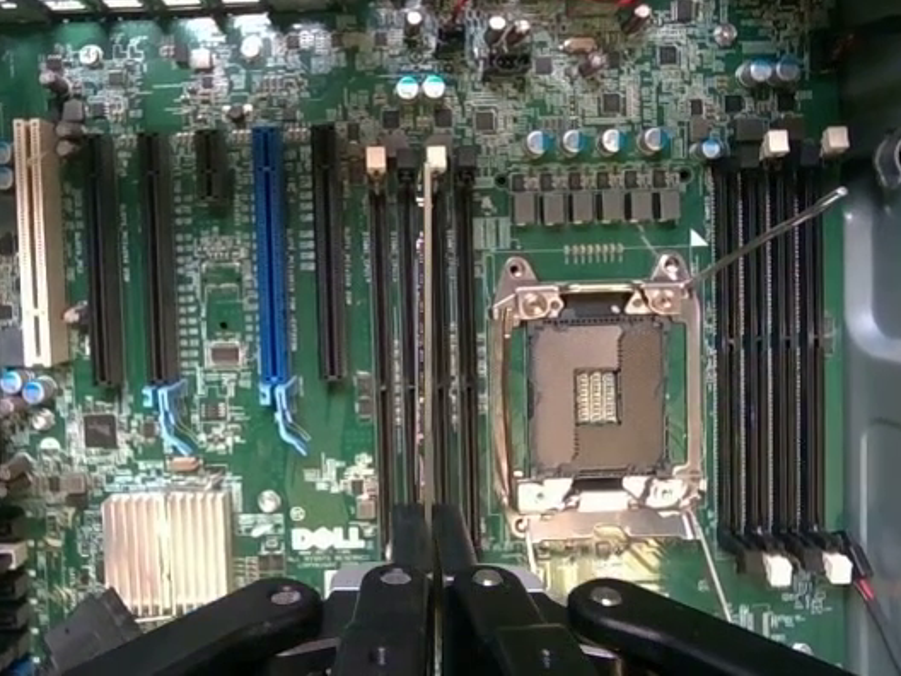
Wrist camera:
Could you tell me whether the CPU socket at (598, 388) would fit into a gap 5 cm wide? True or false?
false
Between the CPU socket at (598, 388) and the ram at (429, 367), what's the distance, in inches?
2.5 in
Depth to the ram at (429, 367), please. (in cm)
24.4 cm
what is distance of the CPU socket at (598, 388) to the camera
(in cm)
24.5 cm
